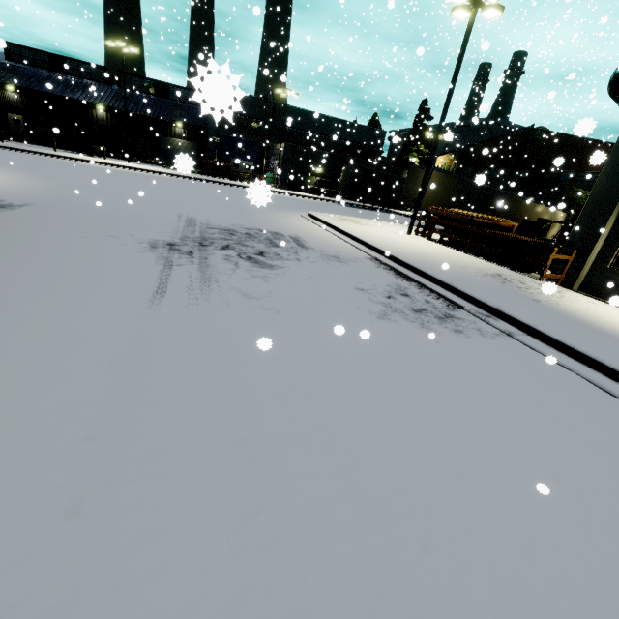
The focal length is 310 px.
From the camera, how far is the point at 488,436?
3273mm

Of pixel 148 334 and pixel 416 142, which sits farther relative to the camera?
pixel 416 142

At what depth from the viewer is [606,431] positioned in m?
3.74

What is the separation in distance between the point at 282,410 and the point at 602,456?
344 cm

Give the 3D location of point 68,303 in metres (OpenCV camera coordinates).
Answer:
(-3.38, -0.09, 4.33)

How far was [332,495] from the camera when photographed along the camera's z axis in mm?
2350

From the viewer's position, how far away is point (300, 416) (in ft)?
10.1

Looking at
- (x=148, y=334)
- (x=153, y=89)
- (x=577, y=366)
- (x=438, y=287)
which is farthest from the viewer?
(x=153, y=89)

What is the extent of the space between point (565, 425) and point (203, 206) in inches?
610

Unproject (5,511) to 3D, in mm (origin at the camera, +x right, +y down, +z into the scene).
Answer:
(-1862, 1234, 1895)

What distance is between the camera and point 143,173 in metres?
26.9

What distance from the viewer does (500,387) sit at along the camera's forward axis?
4230 mm

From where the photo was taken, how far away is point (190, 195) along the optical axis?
59.4 ft

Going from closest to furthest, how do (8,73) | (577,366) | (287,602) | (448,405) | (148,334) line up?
(287,602), (448,405), (148,334), (577,366), (8,73)

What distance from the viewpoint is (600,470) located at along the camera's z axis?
10.2 ft

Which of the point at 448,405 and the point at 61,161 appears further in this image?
the point at 61,161

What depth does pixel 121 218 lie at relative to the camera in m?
9.77

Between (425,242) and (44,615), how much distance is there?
52.3ft

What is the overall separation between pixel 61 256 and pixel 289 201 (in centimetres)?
2223

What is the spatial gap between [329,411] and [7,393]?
291 centimetres

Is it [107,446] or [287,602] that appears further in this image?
[107,446]

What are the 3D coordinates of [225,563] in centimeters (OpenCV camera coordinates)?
(-50, 151, 184)

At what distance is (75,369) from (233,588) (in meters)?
2.57
